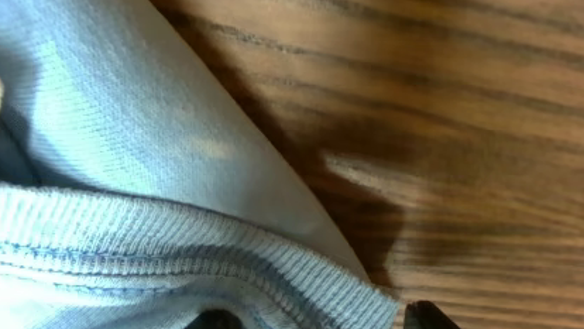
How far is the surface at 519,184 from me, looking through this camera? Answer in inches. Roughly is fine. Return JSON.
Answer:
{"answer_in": 4}
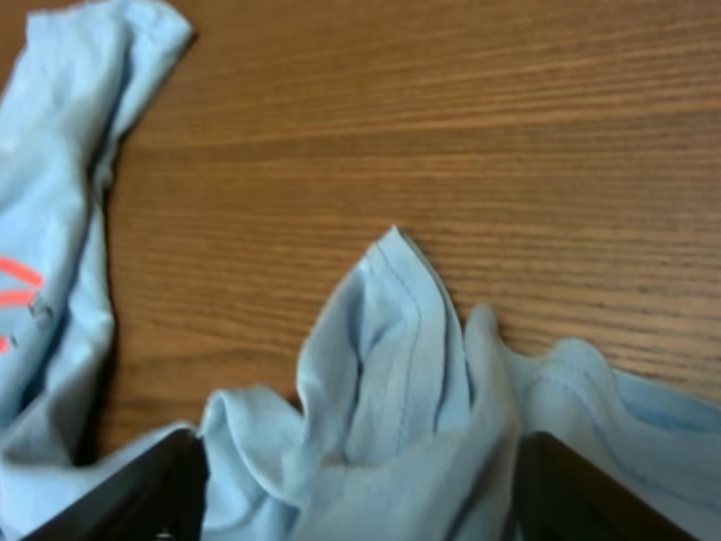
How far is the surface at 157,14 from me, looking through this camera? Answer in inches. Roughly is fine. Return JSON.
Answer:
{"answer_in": 13}
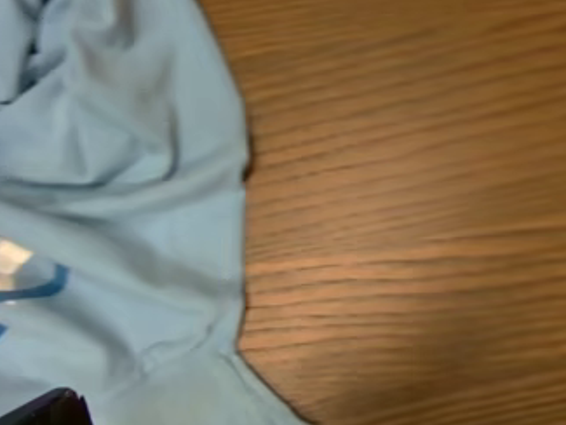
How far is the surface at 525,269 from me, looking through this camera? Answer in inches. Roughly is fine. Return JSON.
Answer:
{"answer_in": 11}
